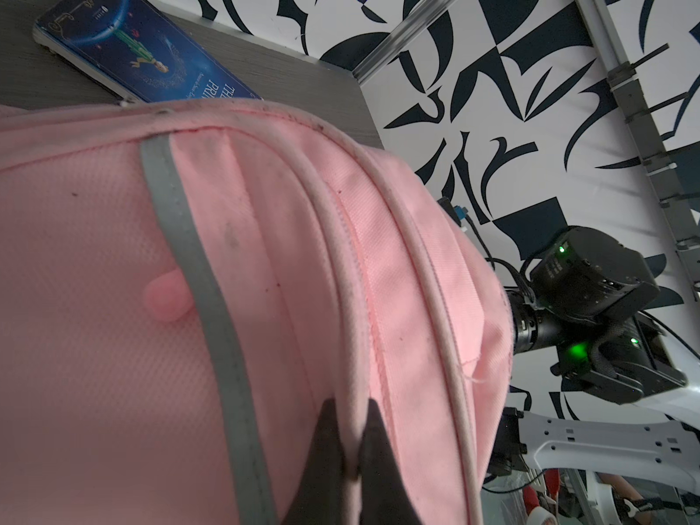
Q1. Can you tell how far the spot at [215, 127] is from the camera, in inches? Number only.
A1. 4.2

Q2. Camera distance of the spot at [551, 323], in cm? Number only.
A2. 27.3

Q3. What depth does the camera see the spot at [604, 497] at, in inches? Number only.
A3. 42.7

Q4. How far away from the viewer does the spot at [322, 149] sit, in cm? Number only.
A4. 11.8

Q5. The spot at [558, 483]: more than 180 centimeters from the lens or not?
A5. No.

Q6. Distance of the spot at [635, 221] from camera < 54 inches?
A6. Yes.

